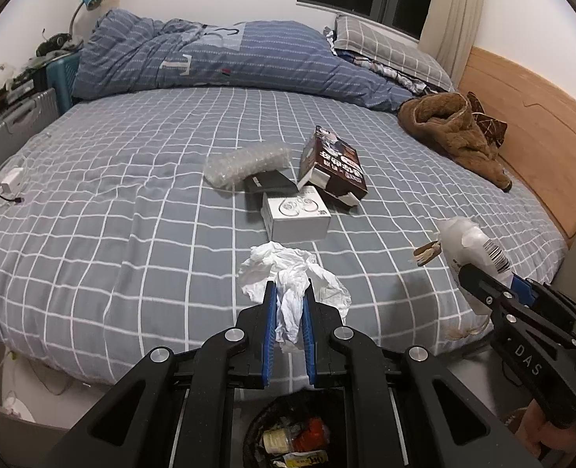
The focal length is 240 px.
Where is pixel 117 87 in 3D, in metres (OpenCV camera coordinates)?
(-0.677, -0.581, 0.644)

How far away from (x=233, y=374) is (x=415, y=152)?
2.403 ft

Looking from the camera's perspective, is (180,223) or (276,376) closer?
(276,376)

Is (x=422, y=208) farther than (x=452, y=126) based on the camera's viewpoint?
No

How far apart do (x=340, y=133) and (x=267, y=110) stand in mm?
232

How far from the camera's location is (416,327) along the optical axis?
0.783 ft

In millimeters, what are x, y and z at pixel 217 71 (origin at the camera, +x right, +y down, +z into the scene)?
(-264, -607, 723)

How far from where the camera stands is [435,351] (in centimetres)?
25.4

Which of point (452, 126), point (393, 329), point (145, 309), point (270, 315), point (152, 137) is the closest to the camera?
point (270, 315)

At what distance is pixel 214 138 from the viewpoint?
46.3cm

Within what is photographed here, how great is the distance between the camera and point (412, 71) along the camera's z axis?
0.821 m

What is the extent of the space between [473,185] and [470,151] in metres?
0.206

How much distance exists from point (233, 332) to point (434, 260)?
32.7cm

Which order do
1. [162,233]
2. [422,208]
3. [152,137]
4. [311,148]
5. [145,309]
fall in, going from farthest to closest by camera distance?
[152,137]
[422,208]
[311,148]
[162,233]
[145,309]

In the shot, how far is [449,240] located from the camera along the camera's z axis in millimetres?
144

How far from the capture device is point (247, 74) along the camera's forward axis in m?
0.749

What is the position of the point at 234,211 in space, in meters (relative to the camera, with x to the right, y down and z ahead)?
(-0.071, -0.030, 0.319)

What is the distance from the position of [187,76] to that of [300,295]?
0.959 meters

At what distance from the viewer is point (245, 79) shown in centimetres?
77.2

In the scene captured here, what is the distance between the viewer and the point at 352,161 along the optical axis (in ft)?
1.224

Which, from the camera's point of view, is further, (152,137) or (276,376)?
(152,137)

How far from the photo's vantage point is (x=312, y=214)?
0.279m

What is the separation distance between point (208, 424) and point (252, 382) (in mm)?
23
